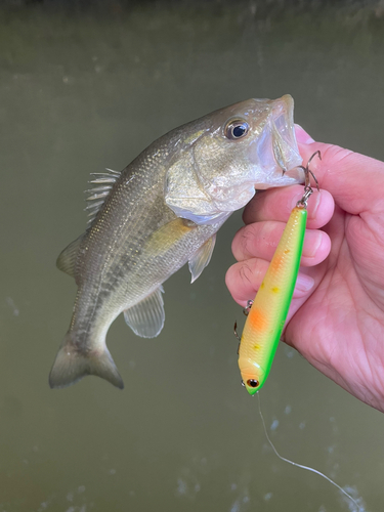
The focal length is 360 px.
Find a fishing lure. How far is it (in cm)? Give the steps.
Pixel: (273, 297)
Opposite edges: (249, 393), (318, 152)
Span in pixels = sqrt((318 - 249)^2 + (393 - 152)^2) = 251 px
Real span: about 11.3 cm
Depth = focal length * real span / span in pixels = 360 * 11.3 / 251 = 16.2 cm
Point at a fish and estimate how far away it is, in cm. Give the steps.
Pixel: (166, 223)
Opposite edges: (49, 383), (287, 94)
Span in pixels = sqrt((287 - 49)^2 + (383 - 94)^2) = 374 px
Real span: about 22.4 cm
Depth = focal length * real span / span in pixels = 360 * 22.4 / 374 = 21.6 cm
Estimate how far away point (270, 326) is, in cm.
16.4
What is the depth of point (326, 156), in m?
0.194
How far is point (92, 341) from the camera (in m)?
0.263
